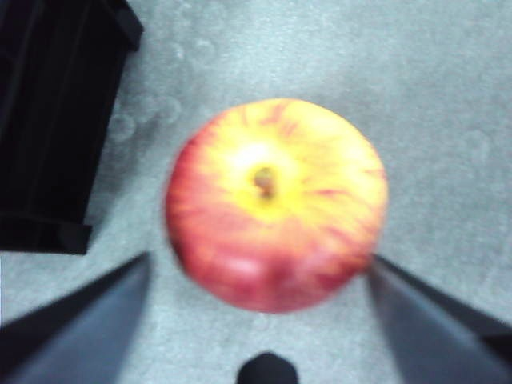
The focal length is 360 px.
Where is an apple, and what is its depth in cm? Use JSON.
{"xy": [276, 203], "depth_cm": 10.4}
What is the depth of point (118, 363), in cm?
15.8
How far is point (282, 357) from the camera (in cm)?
15.4
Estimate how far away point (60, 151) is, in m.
0.147
